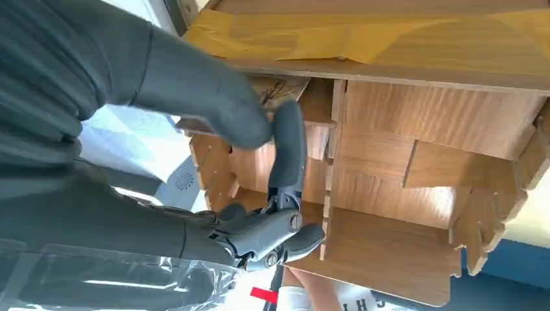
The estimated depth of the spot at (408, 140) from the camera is 17.8 cm.
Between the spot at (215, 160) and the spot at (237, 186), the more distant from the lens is the spot at (237, 186).
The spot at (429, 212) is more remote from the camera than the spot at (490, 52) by 9.2 cm.
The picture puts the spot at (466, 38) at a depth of 13.7 cm.
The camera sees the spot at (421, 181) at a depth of 19.1 cm.
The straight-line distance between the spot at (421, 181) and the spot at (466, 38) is 9.3 cm.
